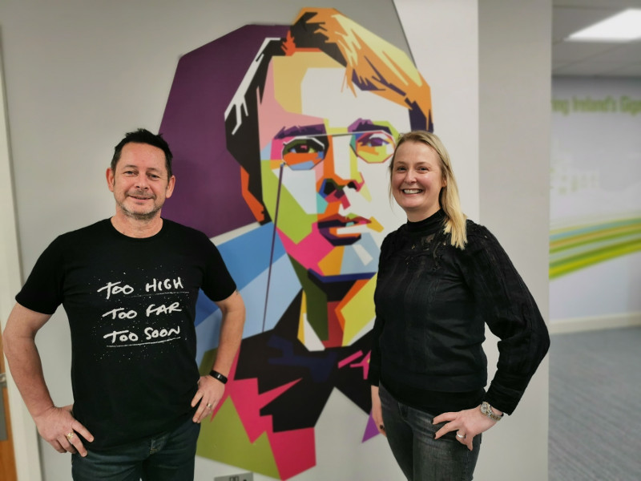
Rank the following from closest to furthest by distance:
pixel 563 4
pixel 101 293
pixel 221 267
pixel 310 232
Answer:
pixel 101 293
pixel 221 267
pixel 310 232
pixel 563 4

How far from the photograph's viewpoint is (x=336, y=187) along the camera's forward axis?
5.45ft

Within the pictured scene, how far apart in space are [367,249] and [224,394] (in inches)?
33.7

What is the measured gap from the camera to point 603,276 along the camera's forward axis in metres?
4.45

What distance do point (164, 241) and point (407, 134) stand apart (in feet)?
2.76

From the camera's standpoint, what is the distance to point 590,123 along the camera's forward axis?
4312 millimetres

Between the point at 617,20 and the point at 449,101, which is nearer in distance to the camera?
the point at 449,101

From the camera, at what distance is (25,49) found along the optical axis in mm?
1439

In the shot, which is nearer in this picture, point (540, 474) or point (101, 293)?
point (101, 293)

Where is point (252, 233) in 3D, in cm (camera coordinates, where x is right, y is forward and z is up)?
(-28, 161, 3)

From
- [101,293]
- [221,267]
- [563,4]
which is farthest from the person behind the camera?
[563,4]

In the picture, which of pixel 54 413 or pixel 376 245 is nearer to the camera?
pixel 54 413

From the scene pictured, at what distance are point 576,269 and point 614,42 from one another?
2.30 meters

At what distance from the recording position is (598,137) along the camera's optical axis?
434 centimetres

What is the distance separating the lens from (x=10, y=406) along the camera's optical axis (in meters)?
1.50

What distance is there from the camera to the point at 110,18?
148 centimetres

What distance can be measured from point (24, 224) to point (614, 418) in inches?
143

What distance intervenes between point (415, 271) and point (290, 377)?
0.82 metres

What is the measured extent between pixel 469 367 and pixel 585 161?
14.0 ft

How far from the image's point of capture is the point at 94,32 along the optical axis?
4.84 feet

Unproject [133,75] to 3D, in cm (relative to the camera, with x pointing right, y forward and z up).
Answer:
(-72, 151, 64)

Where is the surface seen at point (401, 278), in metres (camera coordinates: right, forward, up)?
(0.25, 1.19, -0.12)

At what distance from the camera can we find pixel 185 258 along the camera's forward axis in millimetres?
1259
